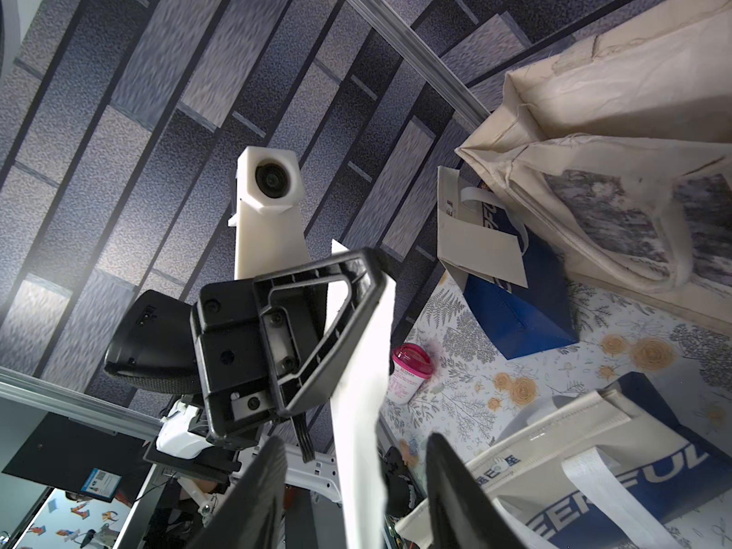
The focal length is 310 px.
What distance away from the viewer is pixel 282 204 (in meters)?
0.18

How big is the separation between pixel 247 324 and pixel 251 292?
15mm

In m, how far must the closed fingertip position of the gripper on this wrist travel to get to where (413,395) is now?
0.65

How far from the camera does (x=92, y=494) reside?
0.71m

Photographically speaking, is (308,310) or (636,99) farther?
(636,99)

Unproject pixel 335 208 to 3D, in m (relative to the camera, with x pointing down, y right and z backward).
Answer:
(-0.148, -0.077, -0.743)

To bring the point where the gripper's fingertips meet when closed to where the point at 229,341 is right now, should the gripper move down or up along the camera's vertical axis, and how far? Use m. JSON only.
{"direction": "up", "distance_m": 0.020}

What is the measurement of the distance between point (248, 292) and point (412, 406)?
63.1 centimetres

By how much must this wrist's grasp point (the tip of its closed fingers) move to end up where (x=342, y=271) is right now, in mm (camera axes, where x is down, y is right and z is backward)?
(-52, -6, -33)

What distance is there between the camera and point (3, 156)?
1.713ft

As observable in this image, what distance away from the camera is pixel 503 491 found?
242 mm

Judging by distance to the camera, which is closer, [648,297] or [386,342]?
[386,342]

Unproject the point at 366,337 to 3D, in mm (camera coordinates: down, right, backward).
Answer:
(23, 0, -120)

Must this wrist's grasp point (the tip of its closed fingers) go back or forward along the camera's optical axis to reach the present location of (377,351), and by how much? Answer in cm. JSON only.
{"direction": "forward", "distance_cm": 2.4}

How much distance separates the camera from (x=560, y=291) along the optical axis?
0.49m

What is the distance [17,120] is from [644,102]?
36.98 inches

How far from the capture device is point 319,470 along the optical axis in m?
0.50

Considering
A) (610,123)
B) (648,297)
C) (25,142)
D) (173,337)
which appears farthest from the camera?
(25,142)

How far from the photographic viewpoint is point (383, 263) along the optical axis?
115 mm

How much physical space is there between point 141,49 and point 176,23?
0.08 m

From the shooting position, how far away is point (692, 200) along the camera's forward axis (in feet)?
0.91

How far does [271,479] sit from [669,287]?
441 millimetres

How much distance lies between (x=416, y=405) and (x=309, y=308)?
614mm

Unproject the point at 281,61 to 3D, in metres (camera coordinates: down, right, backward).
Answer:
(-0.417, -0.181, -0.640)

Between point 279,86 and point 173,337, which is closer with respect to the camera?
point 173,337

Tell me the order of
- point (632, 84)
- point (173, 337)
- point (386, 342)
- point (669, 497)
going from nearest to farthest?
1. point (386, 342)
2. point (173, 337)
3. point (669, 497)
4. point (632, 84)

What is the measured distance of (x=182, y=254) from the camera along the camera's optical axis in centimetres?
64.9
